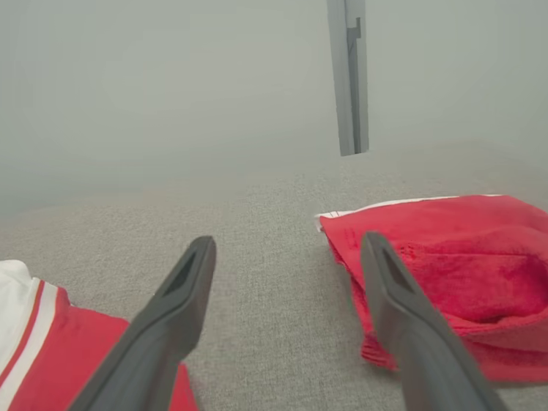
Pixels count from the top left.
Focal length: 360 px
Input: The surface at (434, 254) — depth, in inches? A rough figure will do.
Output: approximately 7 inches
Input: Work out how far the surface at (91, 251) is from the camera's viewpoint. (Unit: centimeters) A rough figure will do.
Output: approximately 34 centimeters
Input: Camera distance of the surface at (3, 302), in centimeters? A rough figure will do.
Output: approximately 22 centimeters
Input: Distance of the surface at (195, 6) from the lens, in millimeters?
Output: approximately 647 millimeters
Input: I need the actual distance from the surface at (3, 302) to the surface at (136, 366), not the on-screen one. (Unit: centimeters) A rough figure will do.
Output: approximately 21 centimeters
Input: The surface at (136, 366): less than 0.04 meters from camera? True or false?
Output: false
